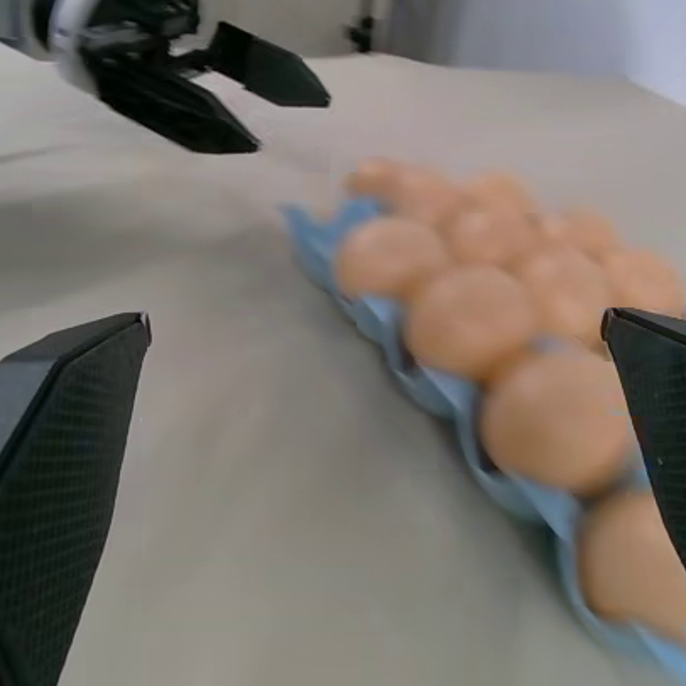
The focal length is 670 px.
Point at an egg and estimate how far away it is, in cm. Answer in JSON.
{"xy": [553, 424], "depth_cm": 18.7}
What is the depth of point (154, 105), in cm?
29.5
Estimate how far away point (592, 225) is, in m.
0.312
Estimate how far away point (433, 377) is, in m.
0.217
